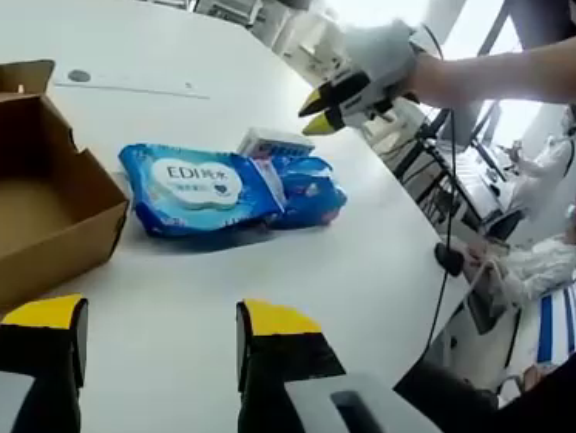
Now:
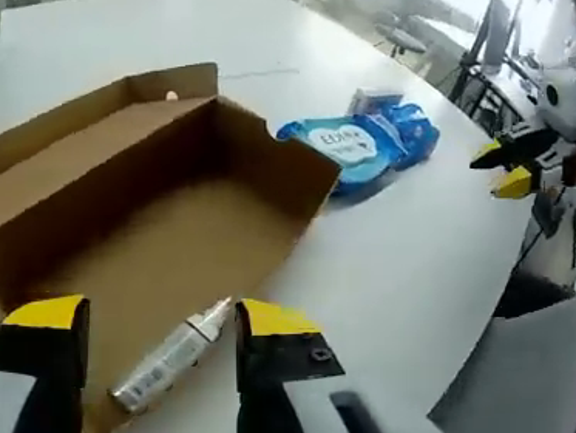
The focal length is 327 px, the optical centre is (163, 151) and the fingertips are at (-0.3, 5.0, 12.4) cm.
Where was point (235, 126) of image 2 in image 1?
[52, 130]
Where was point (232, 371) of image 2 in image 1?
out of view
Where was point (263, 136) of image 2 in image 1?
[67, 144]
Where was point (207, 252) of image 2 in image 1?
out of view
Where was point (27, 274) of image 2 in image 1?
out of view
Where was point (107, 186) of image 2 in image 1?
out of view
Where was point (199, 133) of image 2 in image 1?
[23, 131]
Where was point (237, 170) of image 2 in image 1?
[55, 178]
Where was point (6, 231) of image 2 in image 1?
out of view
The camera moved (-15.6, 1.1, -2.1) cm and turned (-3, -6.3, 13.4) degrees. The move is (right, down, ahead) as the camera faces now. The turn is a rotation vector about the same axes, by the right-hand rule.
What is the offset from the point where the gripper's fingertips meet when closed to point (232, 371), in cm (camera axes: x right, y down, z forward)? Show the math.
Same point in image 1: out of view, so can't triangulate
Estimated depth ~ 21.5 cm
Right of the camera ~ 5.6 cm
Down from the camera ~ 17.7 cm
From the fingertips = (right, down, depth) - fingertips = (5.6, 17.7, 21.5) - (-0.3, 5.0, 12.4) = (5.9, 12.7, 9.1) cm
Between the fingers? no
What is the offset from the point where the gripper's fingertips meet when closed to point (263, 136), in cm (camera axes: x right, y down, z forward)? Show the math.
Same point in image 1: (67, 144)
Lens distortion: small
With the camera's turn undone = (67, 144) rotated by (3, 6.3, -13.4) degrees = (104, 145)
Shift in x = 104 - 263 = -159 px
Pixels from centre = 104 - 163 = -59 px
Depth = (focal length * move right - pixels from centre * move ahead) / shift = (327 * (-15.6) - (-59) * (-2.1)) / (-159) = (-5101.2 - 123.9) / (-159) = -5225.1 / (-159) = 32.9 cm
Right of the camera ~ 10.4 cm
Down from the camera ~ -1.5 cm
From the fingertips = (right, down, depth) - fingertips = (10.4, -1.5, 32.9) - (-0.3, 5.0, 12.4) = (10.7, -6.5, 20.5) cm
Between the fingers? no
